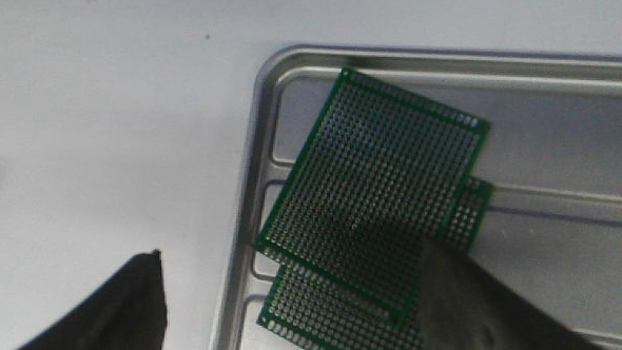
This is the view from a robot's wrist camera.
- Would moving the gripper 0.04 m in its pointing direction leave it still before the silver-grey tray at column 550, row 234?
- Yes.
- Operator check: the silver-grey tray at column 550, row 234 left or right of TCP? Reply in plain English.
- In this image, the silver-grey tray at column 550, row 234 sits on the gripper's right.
